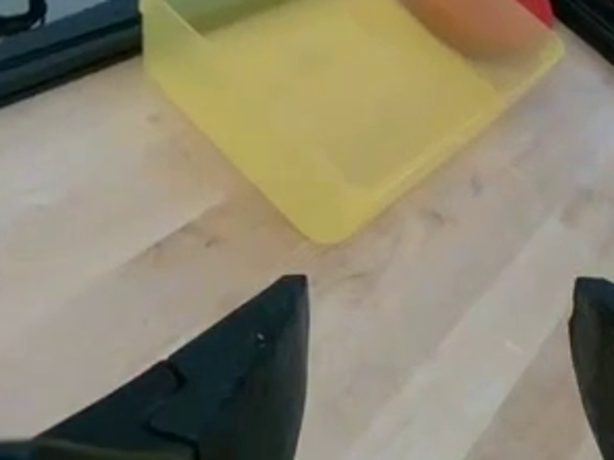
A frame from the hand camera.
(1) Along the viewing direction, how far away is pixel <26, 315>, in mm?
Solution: It's roughly 319 mm from the lens.
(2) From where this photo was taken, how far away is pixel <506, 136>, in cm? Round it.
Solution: It's about 50 cm away.
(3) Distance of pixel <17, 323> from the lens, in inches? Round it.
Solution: The camera is 12 in from pixel <17, 323>.
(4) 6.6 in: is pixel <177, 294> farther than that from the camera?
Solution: Yep.
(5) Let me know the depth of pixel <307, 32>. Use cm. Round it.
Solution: 49 cm.
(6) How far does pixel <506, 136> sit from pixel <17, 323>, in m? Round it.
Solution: approx 0.35 m
